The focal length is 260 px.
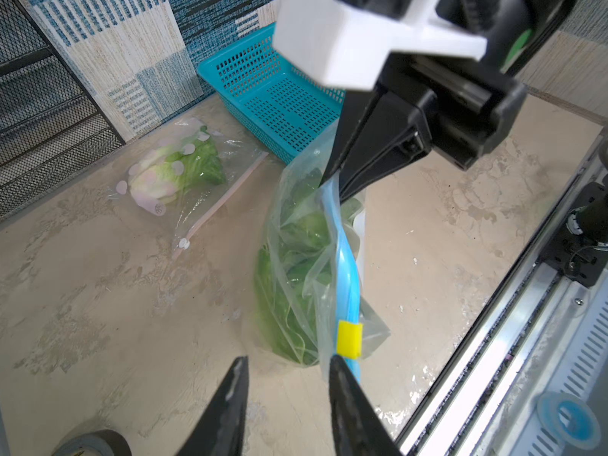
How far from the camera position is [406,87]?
129 mm

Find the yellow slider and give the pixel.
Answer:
[349,339]

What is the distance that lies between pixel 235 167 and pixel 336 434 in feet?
1.591

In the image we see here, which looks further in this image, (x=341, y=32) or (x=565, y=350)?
(x=565, y=350)

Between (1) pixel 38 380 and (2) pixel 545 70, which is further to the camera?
(2) pixel 545 70

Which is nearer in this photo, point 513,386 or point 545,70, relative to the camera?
point 513,386

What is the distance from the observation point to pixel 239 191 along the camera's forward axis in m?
0.490

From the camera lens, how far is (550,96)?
0.594 meters

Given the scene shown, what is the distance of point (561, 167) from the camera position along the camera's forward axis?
51.2 centimetres

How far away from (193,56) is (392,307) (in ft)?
2.134

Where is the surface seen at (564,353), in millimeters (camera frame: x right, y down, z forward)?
(353, 159, 374)

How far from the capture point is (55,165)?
48.3 cm

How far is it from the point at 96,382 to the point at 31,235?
0.997 feet

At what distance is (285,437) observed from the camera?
1.079 ft

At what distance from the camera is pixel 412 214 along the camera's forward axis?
18.41 inches

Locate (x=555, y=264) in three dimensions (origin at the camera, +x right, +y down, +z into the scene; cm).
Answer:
(39.0, 5.2, 42.2)

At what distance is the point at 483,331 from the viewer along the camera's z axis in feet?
1.268

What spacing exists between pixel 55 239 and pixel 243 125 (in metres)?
0.418

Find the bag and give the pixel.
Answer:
(292, 237)
